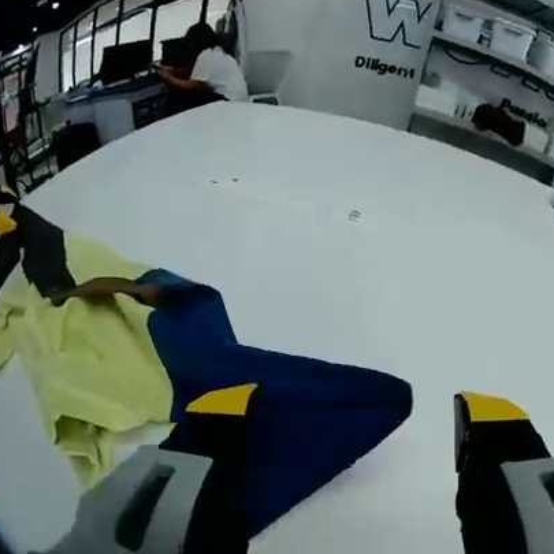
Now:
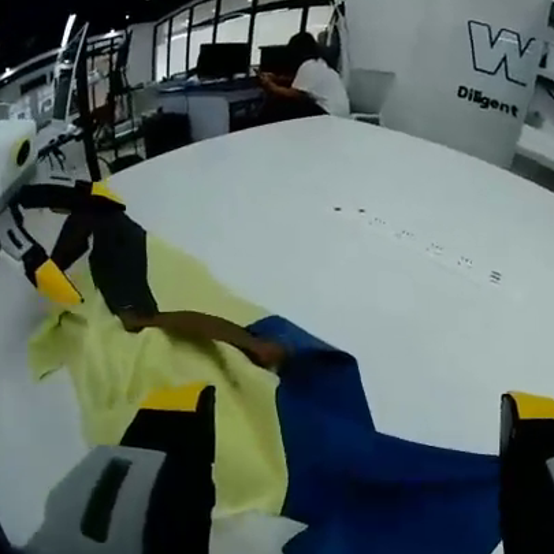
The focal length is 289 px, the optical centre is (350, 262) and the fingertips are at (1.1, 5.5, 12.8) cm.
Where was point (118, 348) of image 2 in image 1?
[49, 321]
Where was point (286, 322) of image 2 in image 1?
[167, 272]
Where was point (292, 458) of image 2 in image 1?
[170, 369]
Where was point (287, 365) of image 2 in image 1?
[162, 299]
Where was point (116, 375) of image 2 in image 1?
[51, 344]
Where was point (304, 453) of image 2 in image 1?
[180, 364]
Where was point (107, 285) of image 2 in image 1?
[37, 277]
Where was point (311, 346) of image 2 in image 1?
[181, 284]
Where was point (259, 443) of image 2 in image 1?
[147, 361]
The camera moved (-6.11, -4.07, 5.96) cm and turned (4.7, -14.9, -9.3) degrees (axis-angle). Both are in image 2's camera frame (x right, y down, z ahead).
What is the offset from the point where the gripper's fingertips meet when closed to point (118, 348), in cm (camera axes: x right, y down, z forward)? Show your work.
Match in image 1: (49, 321)
Lens distortion: too large to triangulate
Depth ~ 16.9 cm
Right of the camera ~ -18.8 cm
Down from the camera ~ 6.9 cm
Offset = (right, down, depth) - fingertips = (-18.8, 6.9, 16.9) - (1.1, 5.5, 12.8) = (-19.9, 1.4, 4.1) cm
If I closed now, would that point be between the fingertips? no
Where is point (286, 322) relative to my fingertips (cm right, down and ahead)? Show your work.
Match in image 1: (167, 272)
Lens distortion: too large to triangulate
Depth ~ 21.1 cm
Right of the camera ~ -4.8 cm
Down from the camera ~ 4.5 cm
Offset = (right, down, depth) - fingertips = (-4.8, 4.5, 21.1) - (1.1, 5.5, 12.8) = (-5.9, -1.0, 8.3) cm
If I closed now, would that point be between the fingertips? no
